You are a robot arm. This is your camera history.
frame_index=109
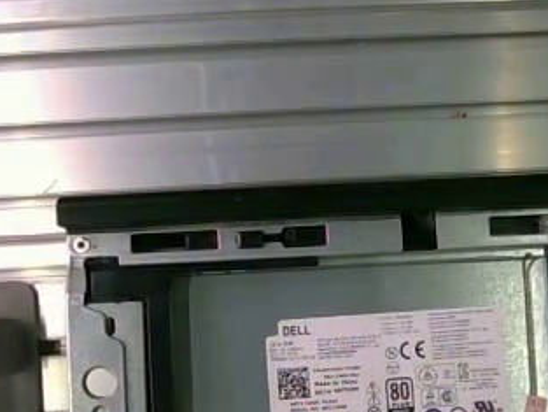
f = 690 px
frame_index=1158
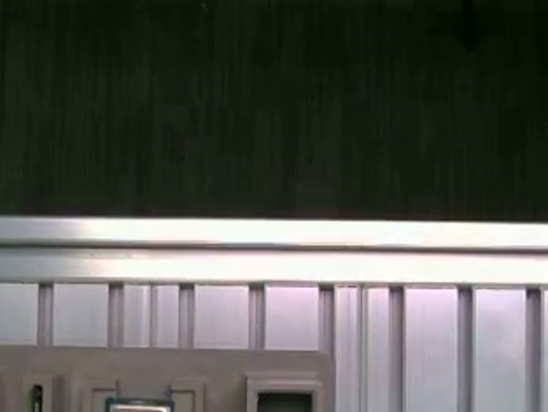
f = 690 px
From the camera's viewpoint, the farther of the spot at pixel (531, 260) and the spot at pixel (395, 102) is the spot at pixel (395, 102).
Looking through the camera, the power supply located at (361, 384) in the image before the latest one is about 217 millimeters away.
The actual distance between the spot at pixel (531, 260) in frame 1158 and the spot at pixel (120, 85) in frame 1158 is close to 969 millimeters.
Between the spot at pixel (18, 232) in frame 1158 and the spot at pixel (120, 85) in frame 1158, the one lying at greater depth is the spot at pixel (120, 85) in frame 1158.
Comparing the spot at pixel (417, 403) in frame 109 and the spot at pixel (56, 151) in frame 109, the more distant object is the spot at pixel (56, 151) in frame 109.
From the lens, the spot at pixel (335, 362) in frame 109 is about 218 millimeters away.
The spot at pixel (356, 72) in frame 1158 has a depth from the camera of 1259 millimeters.
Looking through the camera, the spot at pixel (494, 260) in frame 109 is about 223 millimeters away.
